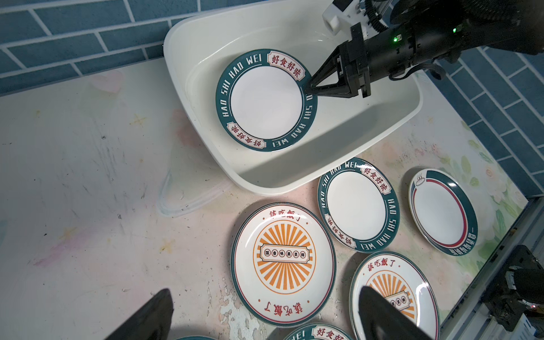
**Question:** Estimate how far the plastic bin at column 189, row 47 sits to the left or right of the gripper tips.
A. left by 136 mm
B. right by 136 mm
**Answer:** A

**Question:** How far to go forward till I'm level with the lettered plate at column 265, row 100?
A. 191 mm
B. 317 mm
**Answer:** B

**Question:** how far ahead along the gripper direction is the plastic bin at column 189, row 47
A. 480 mm
B. 337 mm
C. 237 mm
**Answer:** B

**Question:** What two moves in the plane at right angles to the fingers would put the TCP in line with the lettered plate at column 265, row 100?
A. left by 1 mm, then down by 53 mm
B. left by 1 mm, then up by 53 mm
**Answer:** B

